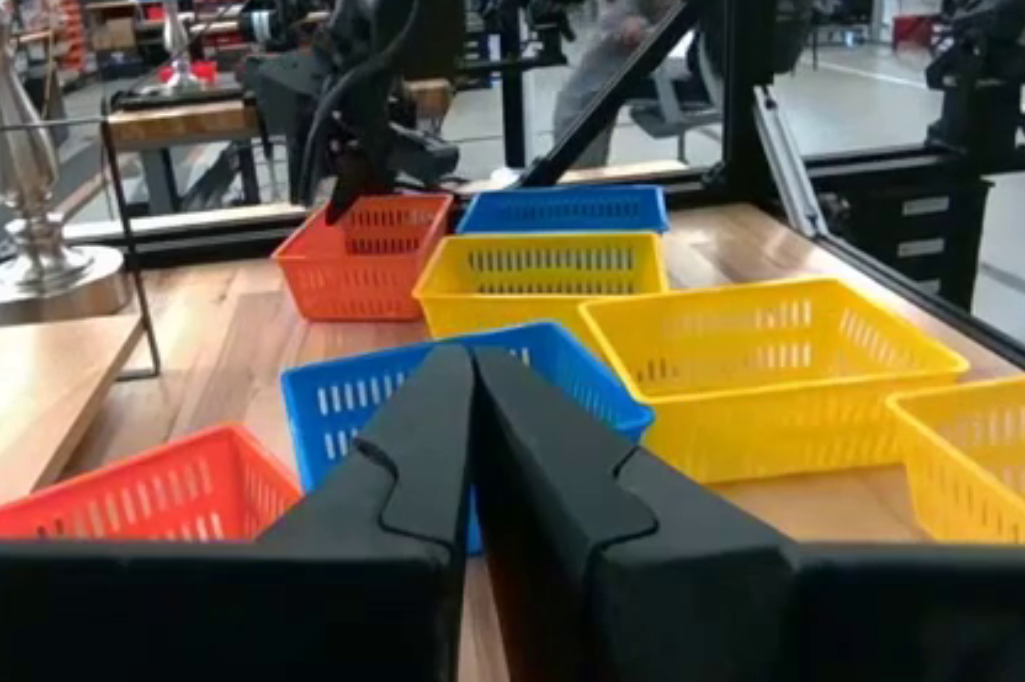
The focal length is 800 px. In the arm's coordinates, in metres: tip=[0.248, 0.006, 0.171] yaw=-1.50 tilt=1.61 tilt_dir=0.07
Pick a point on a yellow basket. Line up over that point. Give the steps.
Yellow basket: pixel (767, 363)
Going straight down, the gripper lands: below the image
Offset right in the image ≈ 0.189 m
Offset up in the image ≈ 0.342 m
Image right, in the arm's axes = (cos(yaw), sin(yaw)) = (cos(-1.50), sin(-1.50)) = (0.071, -0.997)
Image up, in the arm's axes = (-sin(yaw), cos(yaw)) = (0.997, 0.071)
Move = offset right · image right + offset up · image up = 0.189 · (0.071, -0.997) + 0.342 · (0.997, 0.071) = (0.354, -0.164) m
Goal = tip + move = (0.248, 0.006) + (0.354, -0.164) = (0.602, -0.158) m
Length of the move = √(0.354² + (-0.164)²) = 0.390 m
Lined up before the move (within 0.02 m)? 0.390 ≥ 0.02, so no
